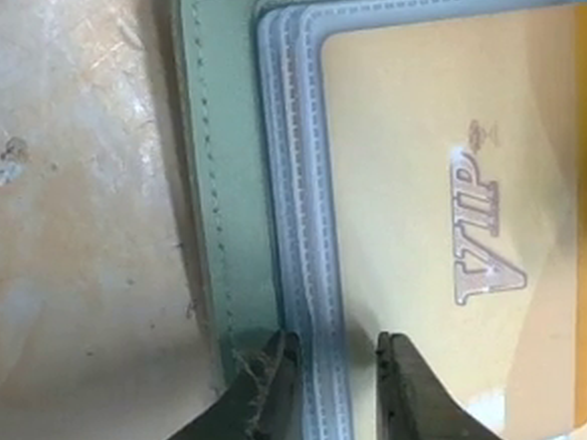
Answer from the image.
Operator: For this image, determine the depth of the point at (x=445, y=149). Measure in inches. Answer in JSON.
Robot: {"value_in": 5.8}
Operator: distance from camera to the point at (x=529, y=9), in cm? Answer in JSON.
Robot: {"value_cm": 14.9}
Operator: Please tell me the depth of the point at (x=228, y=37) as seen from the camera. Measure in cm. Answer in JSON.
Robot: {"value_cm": 13.3}
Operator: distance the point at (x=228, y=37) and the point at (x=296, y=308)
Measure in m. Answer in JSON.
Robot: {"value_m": 0.045}
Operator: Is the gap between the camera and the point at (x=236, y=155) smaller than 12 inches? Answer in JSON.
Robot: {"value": true}
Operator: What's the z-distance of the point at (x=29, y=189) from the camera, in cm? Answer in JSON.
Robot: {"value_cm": 12.8}
